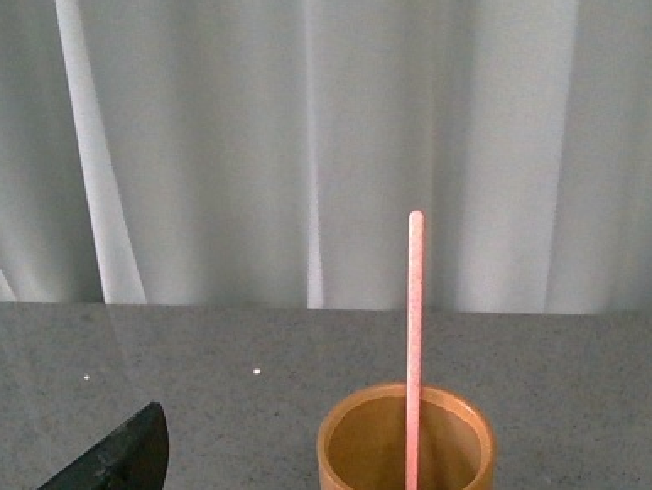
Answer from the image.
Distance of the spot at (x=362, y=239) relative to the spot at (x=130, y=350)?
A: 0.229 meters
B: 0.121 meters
A
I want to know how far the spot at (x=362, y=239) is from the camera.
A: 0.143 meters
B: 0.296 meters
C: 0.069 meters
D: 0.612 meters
D
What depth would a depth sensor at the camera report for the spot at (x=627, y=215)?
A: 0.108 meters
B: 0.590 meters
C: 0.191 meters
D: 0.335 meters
B
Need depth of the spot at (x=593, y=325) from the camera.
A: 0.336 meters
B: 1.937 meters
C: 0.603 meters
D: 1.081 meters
C
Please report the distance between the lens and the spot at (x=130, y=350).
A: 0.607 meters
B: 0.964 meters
A
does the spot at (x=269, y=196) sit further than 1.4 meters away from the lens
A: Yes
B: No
B
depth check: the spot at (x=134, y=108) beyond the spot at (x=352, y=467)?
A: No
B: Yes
B
